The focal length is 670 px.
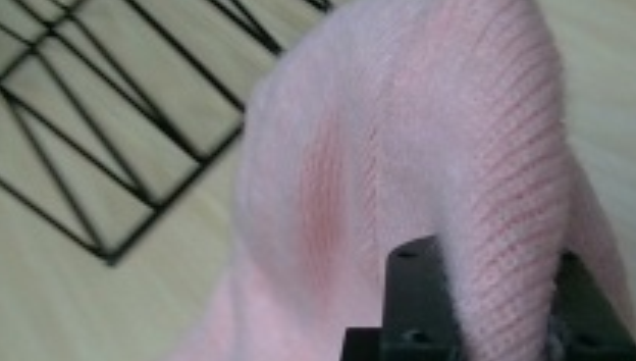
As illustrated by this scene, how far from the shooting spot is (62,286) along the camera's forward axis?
1.098ft

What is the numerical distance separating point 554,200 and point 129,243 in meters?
0.273

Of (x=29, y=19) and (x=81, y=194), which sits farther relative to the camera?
(x=29, y=19)

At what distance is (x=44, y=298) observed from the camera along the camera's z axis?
337 mm

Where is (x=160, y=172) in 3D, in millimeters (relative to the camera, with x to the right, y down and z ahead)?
(-75, -3, 341)

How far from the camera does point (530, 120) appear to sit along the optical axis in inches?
3.24

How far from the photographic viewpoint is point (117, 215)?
34.0cm

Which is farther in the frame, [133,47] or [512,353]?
[133,47]

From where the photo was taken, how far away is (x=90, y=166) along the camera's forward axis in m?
0.368

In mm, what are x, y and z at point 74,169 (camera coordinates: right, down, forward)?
(-126, -4, 373)

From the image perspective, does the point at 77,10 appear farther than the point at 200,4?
Yes

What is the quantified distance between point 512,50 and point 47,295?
30.4 cm

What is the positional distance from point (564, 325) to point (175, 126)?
0.296 meters

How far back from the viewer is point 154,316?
0.978 feet

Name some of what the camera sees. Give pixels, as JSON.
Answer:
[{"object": "beanie", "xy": [423, 151]}]

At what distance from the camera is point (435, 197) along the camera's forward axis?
94mm

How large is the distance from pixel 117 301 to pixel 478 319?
263 millimetres

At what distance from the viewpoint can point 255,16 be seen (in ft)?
1.191
